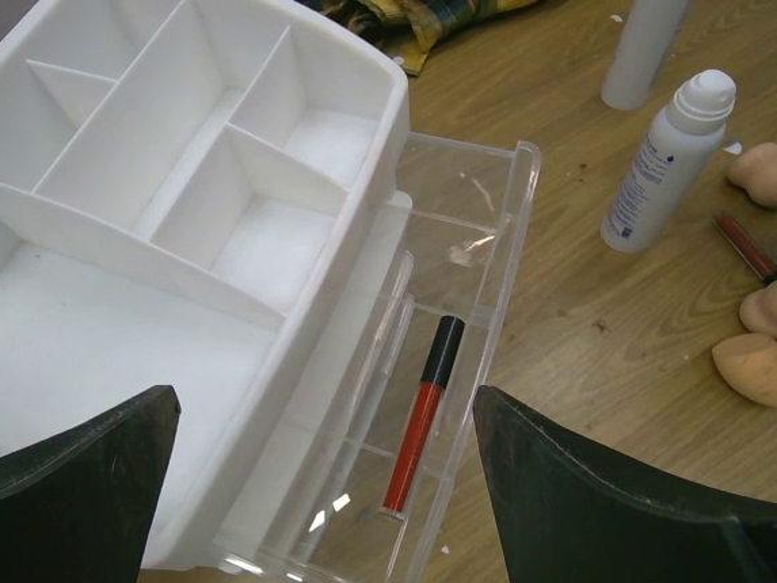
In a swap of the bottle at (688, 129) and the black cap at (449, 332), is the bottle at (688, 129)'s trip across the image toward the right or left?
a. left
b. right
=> a.
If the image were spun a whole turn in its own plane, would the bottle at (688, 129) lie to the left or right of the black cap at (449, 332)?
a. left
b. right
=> b.
